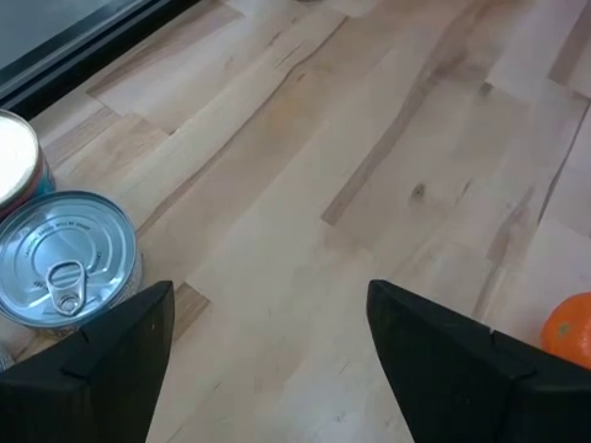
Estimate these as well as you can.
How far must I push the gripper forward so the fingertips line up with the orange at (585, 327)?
approximately 3.3 in
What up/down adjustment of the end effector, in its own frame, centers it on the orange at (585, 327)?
down: 2.7 in
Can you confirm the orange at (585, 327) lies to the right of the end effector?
yes
